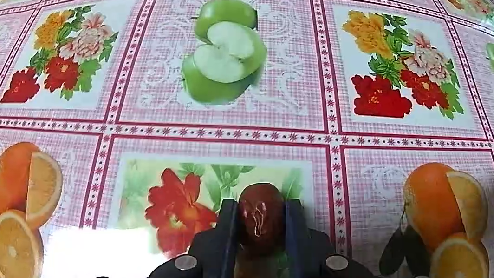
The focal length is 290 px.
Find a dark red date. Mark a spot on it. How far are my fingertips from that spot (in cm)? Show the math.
Where the fingertips would meet: pixel (259, 208), depth ~ 13.1 cm
Dark red date: pixel (259, 216), depth ~ 11.2 cm
Forward = object depth - fingertip depth = 11.2 - 13.1 = -1.9 cm
Right of the fingertips ~ 0.0 cm
Down from the fingertips ~ -0.2 cm
Distance = sqrt(forward**2 + right**2 + down**2) = sqrt((-1.9)**2 + 0.0**2 + (-0.2)**2) = 1.9 cm
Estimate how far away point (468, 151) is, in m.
0.148
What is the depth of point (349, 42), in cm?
17.9
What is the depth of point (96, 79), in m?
0.155
